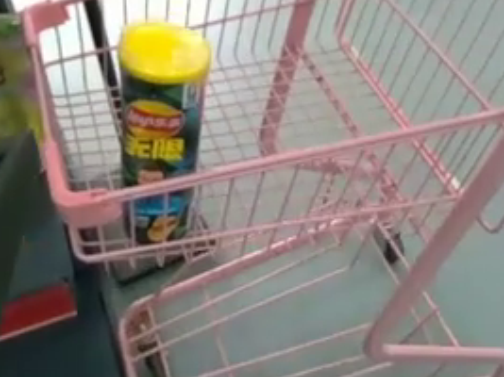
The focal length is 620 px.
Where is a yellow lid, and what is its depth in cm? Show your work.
Location: (163, 49)
Opposite edges: (119, 53), (210, 53)
Apparent size = 210 − 119 = 91 px
Actual size ≈ 6.7 cm
Depth = focal length × actual size ÷ apparent size = 620 × 6.7 ÷ 91 = 45.6 cm
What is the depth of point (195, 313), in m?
1.195
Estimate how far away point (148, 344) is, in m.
1.112
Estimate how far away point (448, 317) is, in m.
1.214
